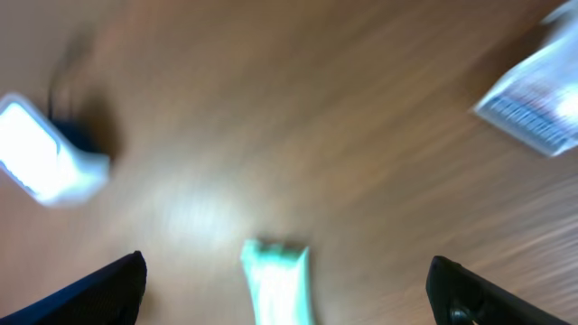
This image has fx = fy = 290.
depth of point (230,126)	0.374 m
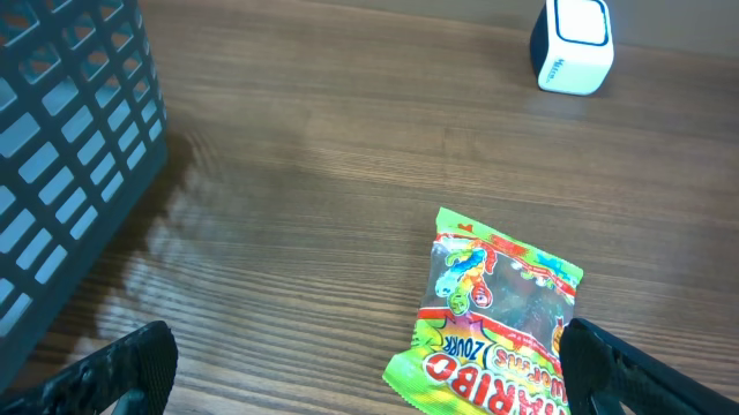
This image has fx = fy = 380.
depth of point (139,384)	0.079 m
